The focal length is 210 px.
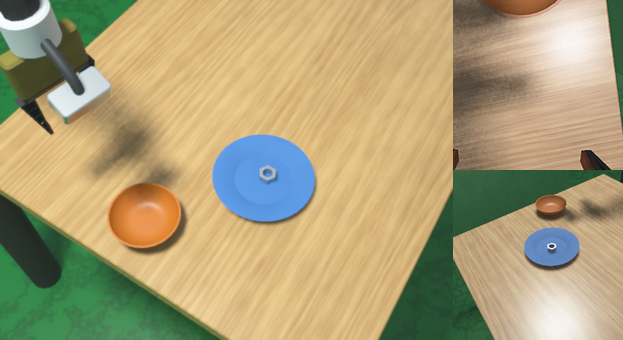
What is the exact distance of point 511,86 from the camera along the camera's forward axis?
0.832ft

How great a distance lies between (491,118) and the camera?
263 millimetres

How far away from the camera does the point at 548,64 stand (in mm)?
248

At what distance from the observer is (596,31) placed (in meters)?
0.241

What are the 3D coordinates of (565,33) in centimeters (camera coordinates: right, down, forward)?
(3.1, -5.8, 24.0)

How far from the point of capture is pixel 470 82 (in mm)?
250

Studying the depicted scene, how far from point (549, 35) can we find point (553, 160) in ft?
0.539

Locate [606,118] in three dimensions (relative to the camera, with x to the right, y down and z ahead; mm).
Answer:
(86, 43, 269)

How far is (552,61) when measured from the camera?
248 millimetres

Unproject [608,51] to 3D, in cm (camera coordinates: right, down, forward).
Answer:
(8.1, -3.9, 24.7)

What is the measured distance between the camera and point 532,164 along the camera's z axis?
0.282 metres

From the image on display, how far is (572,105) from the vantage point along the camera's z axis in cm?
26.2

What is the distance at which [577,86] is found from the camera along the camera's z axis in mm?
256
